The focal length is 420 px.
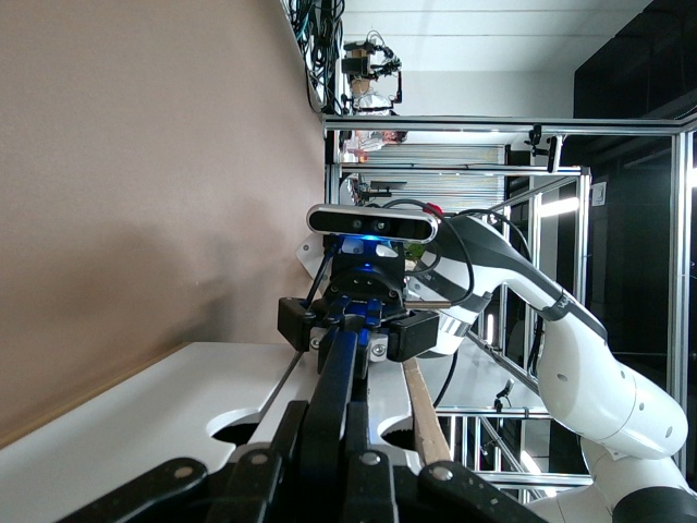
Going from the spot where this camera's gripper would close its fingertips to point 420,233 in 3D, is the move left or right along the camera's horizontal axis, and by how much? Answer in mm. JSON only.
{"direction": "right", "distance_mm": 66}

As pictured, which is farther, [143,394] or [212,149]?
[212,149]

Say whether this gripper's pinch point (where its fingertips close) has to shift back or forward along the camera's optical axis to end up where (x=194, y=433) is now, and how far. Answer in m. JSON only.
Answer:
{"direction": "forward", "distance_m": 0.037}

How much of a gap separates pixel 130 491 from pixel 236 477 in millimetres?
25

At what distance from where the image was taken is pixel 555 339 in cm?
53.2

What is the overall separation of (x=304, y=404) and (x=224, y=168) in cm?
38.6

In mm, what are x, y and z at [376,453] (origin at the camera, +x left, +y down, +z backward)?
(-7, 53, -119)

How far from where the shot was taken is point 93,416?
216 mm

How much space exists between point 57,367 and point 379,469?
20.4 cm

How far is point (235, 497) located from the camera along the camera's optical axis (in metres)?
0.094

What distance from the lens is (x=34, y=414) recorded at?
0.699 ft

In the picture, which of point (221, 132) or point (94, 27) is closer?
point (94, 27)

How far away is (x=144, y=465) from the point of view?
0.173 m

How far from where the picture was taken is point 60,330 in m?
0.230

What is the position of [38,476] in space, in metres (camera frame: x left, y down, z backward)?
(0.122, 0.082, -0.163)

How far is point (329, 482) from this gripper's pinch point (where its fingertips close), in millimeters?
44

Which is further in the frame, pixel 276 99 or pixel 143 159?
pixel 276 99

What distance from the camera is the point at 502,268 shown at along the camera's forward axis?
51.4 cm

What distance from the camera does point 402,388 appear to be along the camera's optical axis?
259 millimetres

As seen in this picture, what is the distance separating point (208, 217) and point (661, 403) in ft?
1.910

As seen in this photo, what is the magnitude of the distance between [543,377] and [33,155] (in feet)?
1.860

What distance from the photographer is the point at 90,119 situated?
251 millimetres

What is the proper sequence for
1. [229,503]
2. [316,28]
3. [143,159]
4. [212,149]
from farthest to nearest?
[316,28] → [212,149] → [143,159] → [229,503]

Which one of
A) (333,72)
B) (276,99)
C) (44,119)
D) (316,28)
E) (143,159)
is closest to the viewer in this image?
(44,119)

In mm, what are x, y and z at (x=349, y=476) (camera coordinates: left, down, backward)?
(1, 55, -110)

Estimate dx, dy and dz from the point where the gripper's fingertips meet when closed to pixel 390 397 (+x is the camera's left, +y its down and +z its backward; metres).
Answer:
(-0.033, 0.014, -0.080)

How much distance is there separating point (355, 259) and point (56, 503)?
0.843 ft
